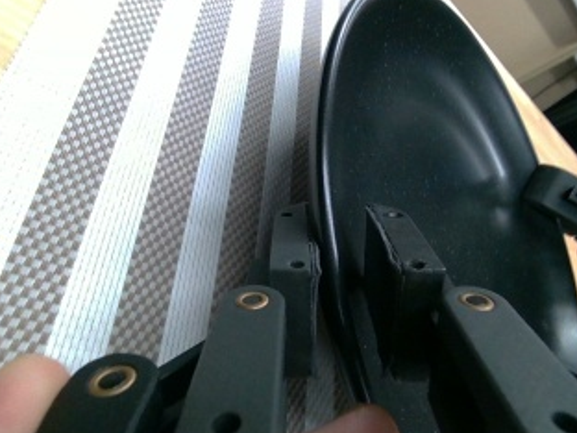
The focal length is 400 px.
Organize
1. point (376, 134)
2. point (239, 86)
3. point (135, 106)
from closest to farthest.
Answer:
1. point (135, 106)
2. point (239, 86)
3. point (376, 134)

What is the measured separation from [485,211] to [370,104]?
9.2 centimetres

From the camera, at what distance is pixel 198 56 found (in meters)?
0.129

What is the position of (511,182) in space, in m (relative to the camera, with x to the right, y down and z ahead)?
(0.125, -0.019, 0.220)

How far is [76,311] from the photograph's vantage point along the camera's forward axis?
84 mm

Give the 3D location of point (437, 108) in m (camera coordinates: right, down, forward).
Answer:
(0.078, -0.056, 0.206)

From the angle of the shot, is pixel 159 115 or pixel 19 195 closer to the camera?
pixel 19 195

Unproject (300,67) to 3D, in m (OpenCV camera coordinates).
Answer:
(0.005, -0.061, 0.164)

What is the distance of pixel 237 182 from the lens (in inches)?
4.84

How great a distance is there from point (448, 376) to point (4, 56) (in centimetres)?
11.3

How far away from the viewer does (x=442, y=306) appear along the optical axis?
0.224 ft

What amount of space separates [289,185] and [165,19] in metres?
0.065

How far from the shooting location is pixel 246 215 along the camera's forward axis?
12.1 centimetres

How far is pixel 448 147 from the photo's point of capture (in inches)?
8.13

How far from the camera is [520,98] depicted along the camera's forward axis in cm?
42.5

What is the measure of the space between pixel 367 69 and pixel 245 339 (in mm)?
139

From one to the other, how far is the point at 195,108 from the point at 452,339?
0.095 m

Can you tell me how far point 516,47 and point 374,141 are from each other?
5.925 ft

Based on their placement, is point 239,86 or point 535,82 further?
point 535,82

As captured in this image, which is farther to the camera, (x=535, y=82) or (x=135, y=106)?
(x=535, y=82)

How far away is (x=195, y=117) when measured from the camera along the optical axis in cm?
12.0

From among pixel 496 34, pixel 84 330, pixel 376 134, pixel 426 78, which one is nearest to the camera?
pixel 84 330

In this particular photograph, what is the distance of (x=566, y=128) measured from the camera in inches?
52.00
